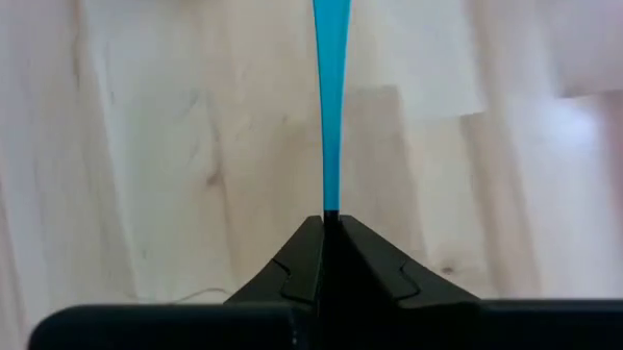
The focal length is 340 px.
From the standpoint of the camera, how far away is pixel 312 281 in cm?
6.5

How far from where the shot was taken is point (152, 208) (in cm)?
15.0

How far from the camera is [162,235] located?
150 millimetres

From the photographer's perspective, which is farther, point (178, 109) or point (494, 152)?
point (494, 152)

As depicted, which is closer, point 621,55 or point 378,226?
point 378,226

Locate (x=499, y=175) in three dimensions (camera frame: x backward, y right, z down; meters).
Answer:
(-0.177, 0.097, 0.000)

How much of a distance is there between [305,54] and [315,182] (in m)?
0.061

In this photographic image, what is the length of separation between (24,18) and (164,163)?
0.085 m

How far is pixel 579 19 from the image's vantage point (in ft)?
0.611

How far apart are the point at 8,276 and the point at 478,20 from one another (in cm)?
25.1

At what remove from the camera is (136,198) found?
14.9 centimetres

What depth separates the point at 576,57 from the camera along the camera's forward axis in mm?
186

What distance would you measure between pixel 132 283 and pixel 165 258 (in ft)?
0.058

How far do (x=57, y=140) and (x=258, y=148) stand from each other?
0.285ft

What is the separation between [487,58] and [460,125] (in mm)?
38

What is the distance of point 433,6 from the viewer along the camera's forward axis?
0.567ft

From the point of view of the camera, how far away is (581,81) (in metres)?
0.186

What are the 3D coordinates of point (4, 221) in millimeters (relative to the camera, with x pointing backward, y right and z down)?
(-140, -131, 20)

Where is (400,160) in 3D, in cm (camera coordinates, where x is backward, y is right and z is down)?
(-16.8, 4.4, -0.7)

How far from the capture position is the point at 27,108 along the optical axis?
142 mm

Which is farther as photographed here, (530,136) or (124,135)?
(530,136)
